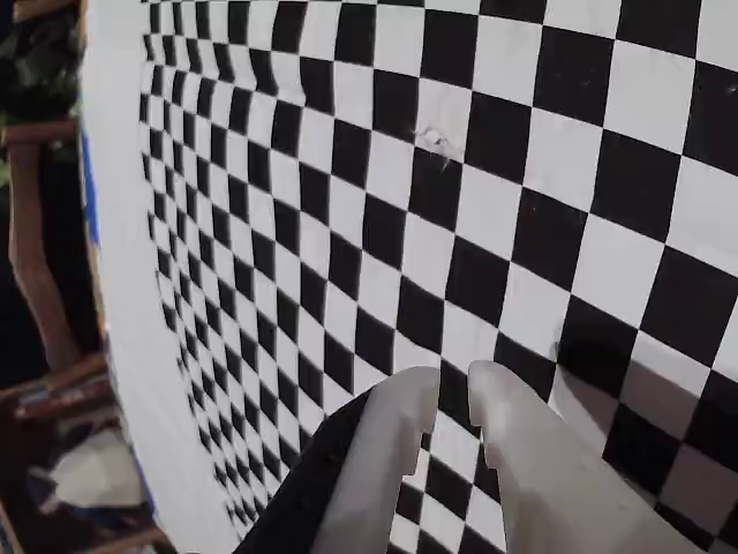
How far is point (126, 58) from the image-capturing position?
1.222 feet

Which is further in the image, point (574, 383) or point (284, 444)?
point (284, 444)

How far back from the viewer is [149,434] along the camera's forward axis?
57.3cm

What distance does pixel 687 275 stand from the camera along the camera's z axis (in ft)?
0.40

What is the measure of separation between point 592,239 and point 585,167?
1.6 cm

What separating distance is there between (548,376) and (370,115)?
0.09 m

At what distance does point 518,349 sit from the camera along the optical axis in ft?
0.54

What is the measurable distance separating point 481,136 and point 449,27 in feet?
0.10

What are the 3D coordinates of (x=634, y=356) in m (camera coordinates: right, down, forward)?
(0.050, 0.019, 0.135)

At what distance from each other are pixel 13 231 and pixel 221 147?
0.61 m

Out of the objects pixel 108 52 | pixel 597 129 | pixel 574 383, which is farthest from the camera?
pixel 108 52

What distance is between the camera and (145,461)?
633 mm

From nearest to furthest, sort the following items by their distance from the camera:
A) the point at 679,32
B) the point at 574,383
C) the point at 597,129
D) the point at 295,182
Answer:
the point at 679,32, the point at 597,129, the point at 574,383, the point at 295,182

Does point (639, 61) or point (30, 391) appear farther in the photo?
point (30, 391)

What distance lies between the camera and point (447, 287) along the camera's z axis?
17.9 cm

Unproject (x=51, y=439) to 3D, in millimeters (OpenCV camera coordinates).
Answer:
(-854, 392, 1197)

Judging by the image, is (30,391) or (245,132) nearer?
(245,132)

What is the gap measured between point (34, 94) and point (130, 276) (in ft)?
1.98

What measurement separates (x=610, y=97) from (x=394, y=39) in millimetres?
73

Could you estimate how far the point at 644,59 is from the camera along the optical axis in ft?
0.38

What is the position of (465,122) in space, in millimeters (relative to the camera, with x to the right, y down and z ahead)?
(13, -38, 159)

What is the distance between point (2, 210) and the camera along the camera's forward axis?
32.89 inches

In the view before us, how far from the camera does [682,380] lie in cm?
12.6
